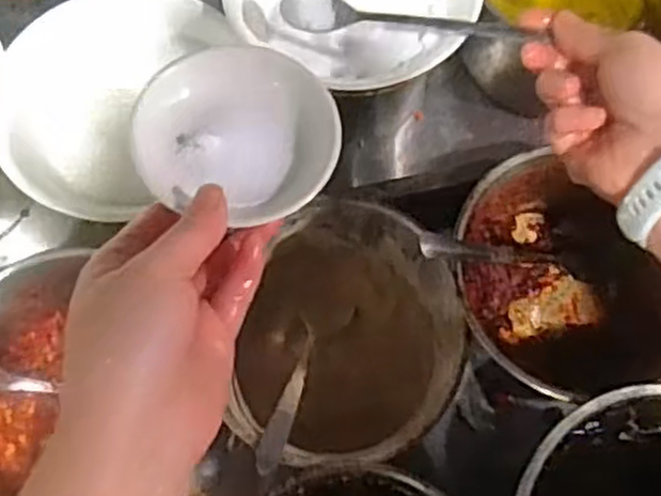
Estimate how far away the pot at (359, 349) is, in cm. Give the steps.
Edges: (350, 200), (350, 463)
True span ≈ 14.9 cm
Span in the image = 463 - 200 = 263 px
Focal length ≈ 780 px
Distance from the camera = focal length * true span / span in the image = 780 * 14.9 / 263 = 44.2 cm
